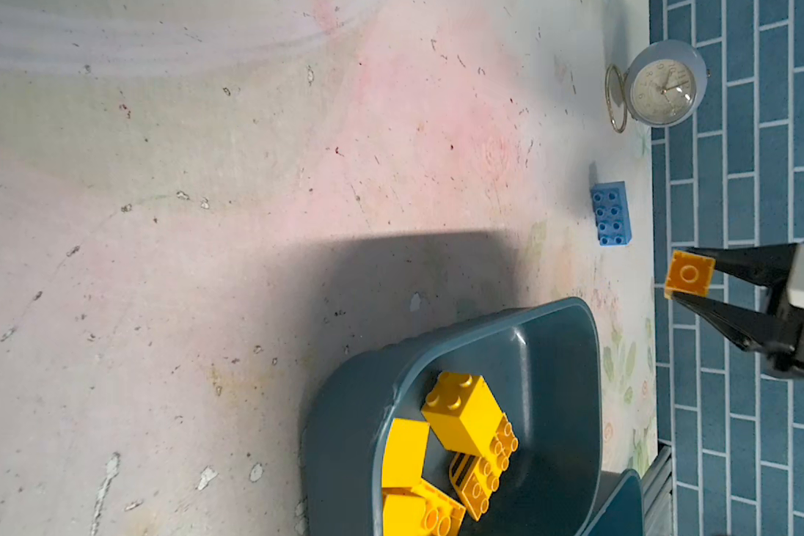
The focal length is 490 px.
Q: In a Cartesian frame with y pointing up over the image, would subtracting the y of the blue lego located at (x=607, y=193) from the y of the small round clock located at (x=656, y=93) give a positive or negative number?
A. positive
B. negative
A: A.
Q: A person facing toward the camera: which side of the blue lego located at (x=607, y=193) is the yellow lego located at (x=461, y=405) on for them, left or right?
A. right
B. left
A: A.
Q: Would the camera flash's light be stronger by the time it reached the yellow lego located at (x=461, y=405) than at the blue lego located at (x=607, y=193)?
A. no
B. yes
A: B.
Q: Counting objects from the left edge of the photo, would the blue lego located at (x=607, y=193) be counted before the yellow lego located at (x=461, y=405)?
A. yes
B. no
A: B.
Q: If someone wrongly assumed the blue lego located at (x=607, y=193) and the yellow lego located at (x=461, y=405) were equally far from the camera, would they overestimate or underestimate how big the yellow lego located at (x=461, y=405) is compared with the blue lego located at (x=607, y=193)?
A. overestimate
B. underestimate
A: A.
